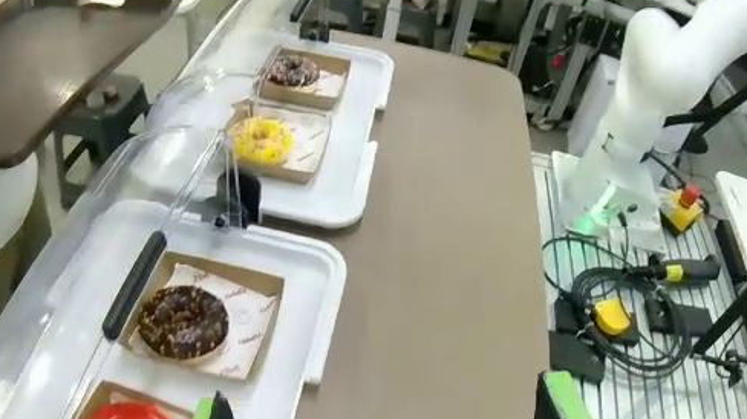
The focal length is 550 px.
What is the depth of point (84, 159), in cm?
182.6
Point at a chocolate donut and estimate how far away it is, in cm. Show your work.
Location: (182, 321)
Opposite edges: (138, 323), (227, 323)
Span in the image = 227 − 138 = 89 px
Real span ≈ 9.1 cm
Distance from the camera = focal length × real span / span in the image = 550 × 9.1 / 89 = 56.2 cm
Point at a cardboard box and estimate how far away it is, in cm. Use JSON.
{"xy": [319, 95], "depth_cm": 84.2}
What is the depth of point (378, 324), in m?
0.61
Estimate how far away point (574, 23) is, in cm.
241.6
